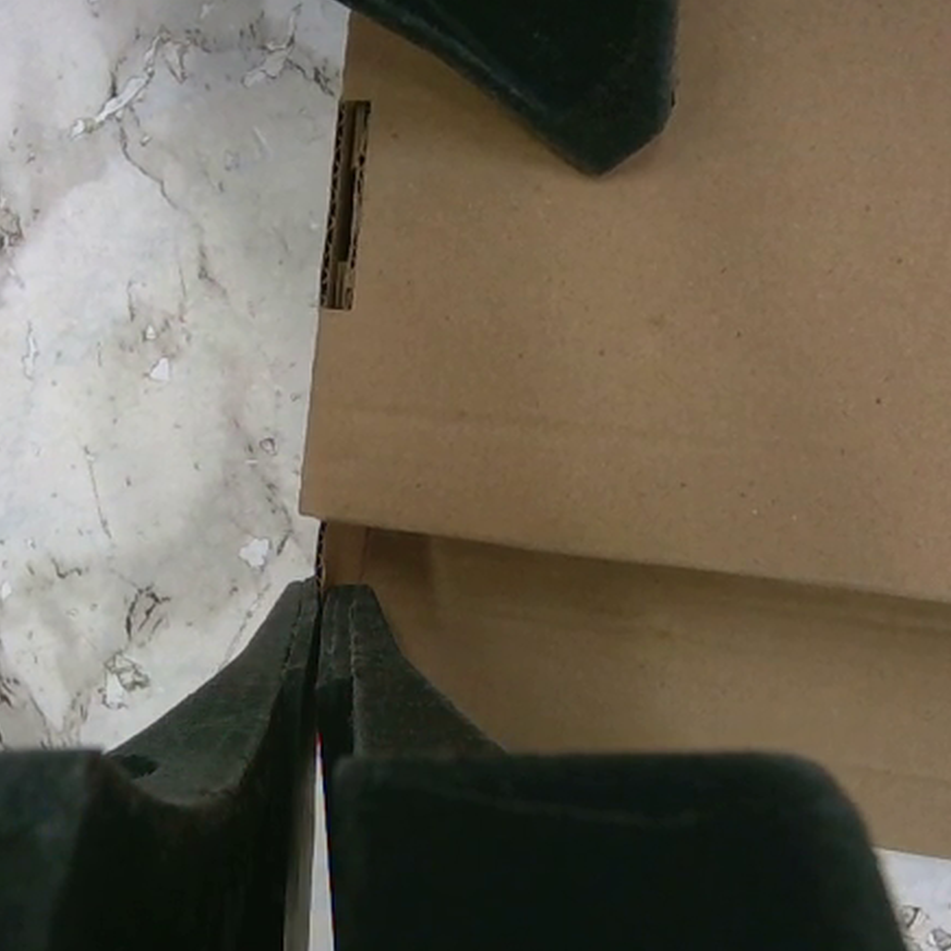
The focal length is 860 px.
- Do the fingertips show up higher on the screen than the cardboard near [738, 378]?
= No.
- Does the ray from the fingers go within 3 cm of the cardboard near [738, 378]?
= No.
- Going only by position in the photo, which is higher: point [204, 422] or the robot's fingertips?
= Point [204, 422].
